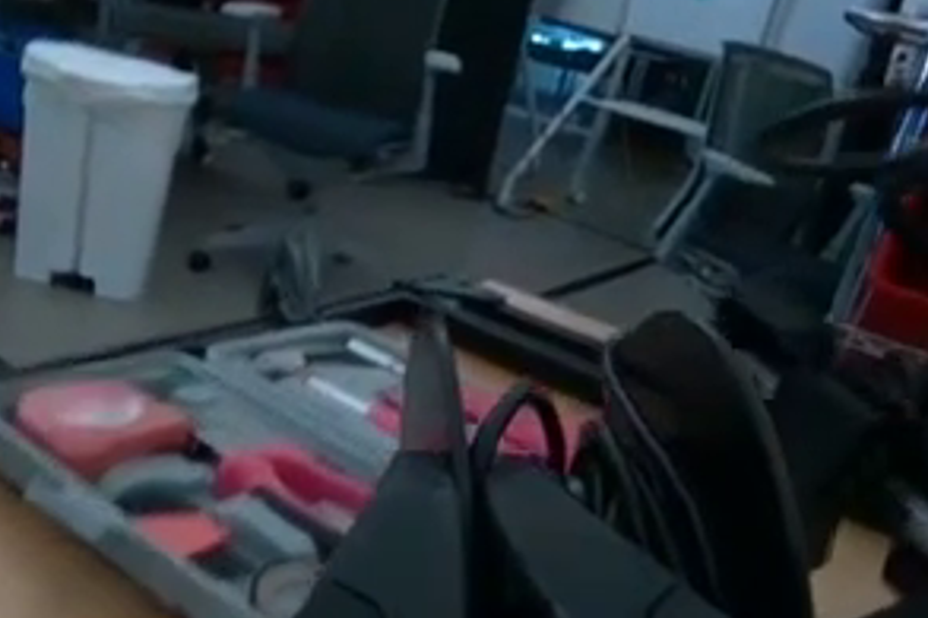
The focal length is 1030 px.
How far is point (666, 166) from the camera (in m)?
4.69
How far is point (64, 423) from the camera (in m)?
0.41
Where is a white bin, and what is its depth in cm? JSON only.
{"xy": [106, 99], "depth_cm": 253.2}
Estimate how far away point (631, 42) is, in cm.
451.1
